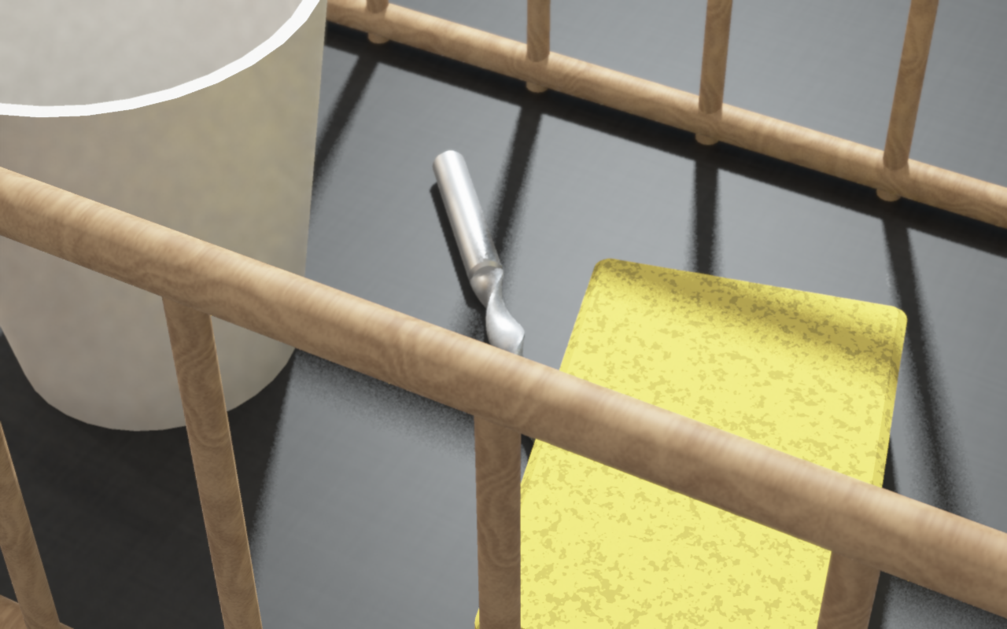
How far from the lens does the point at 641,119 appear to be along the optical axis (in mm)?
468

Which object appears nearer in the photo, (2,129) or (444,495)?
(2,129)

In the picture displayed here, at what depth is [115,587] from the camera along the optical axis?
0.360 metres

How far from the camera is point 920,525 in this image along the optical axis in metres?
0.206

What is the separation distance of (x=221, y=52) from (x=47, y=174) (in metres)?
0.083

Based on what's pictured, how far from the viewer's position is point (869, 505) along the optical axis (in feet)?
0.682

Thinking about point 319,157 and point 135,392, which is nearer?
point 135,392

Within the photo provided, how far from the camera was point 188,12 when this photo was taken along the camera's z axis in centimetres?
39.7

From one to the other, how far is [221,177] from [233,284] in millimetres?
106

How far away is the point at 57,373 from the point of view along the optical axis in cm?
38.0

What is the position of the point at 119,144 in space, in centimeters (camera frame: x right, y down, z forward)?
(-6.8, -3.0, 32.1)

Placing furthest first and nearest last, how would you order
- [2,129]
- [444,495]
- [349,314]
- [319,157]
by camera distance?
[319,157] > [444,495] > [2,129] > [349,314]

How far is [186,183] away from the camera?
0.335 m

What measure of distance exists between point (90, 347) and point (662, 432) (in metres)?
0.183

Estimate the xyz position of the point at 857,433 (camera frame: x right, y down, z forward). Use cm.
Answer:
(6.8, 2.3, 34.8)

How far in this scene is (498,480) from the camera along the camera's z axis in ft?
0.775

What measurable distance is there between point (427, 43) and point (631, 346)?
0.148 metres

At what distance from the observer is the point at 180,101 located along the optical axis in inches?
12.54

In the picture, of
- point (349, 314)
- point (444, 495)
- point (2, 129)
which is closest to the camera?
point (349, 314)

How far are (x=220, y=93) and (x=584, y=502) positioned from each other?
0.329 ft

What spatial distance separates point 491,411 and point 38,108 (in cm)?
13.0

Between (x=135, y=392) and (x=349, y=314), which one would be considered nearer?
(x=349, y=314)

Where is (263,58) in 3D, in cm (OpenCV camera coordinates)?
(-4.3, -4.6, 32.6)
